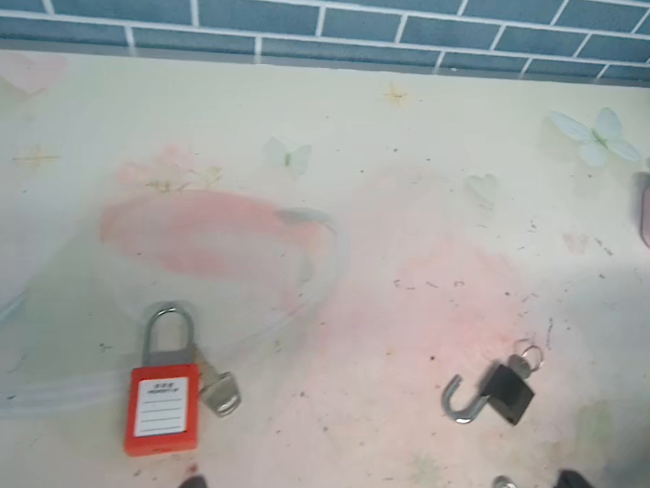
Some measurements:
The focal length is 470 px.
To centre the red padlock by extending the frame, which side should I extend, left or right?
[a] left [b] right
[a] left
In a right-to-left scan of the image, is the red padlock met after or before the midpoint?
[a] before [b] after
[b] after
